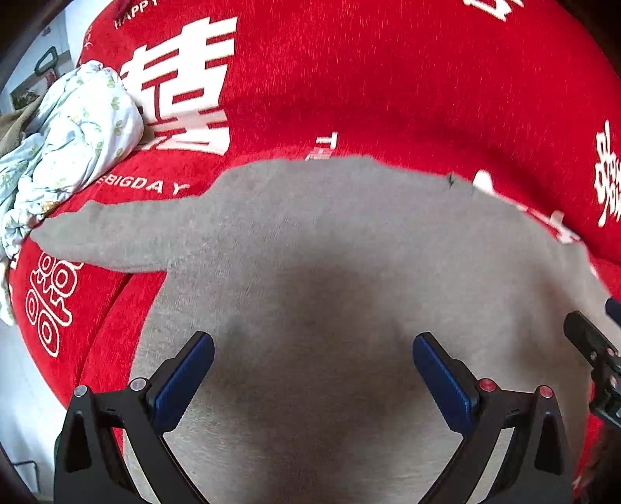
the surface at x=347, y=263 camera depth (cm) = 18.0
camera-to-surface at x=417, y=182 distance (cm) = 26.3
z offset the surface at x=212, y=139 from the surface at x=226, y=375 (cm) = 25.5
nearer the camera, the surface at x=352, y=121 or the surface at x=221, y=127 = surface at x=352, y=121
